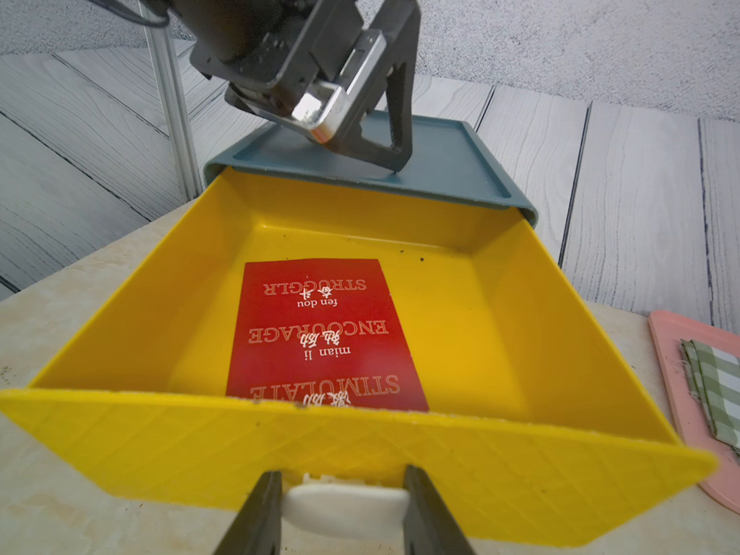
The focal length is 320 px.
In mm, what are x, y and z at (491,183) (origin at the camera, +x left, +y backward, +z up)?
(-77, -215, 56)

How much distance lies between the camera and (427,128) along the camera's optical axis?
312mm

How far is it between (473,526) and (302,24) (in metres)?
0.18

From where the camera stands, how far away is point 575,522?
0.330 feet

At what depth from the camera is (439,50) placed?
1.571ft

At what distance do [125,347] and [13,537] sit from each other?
0.756 ft

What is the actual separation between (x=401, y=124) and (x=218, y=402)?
0.528ft

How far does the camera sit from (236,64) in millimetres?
146

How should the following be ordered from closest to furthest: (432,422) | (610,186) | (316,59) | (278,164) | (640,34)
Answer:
(432,422) < (316,59) < (278,164) < (640,34) < (610,186)

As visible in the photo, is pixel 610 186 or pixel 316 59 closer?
pixel 316 59

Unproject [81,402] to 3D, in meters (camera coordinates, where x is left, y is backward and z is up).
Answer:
(0.072, -0.072, -0.029)

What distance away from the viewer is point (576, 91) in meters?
0.46

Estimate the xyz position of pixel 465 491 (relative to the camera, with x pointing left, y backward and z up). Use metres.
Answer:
(-0.028, -0.092, -0.059)

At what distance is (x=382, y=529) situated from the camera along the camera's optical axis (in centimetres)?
8.5

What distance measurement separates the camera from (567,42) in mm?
434

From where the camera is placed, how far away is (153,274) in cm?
12.9

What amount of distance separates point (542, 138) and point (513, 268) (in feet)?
1.27

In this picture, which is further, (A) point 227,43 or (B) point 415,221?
(B) point 415,221

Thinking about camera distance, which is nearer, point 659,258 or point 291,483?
point 291,483

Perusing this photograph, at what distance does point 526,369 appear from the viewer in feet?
0.53

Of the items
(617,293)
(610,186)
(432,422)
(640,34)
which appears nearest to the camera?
(432,422)

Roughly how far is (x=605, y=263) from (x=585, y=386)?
0.49 meters

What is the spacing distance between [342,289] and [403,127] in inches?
3.67
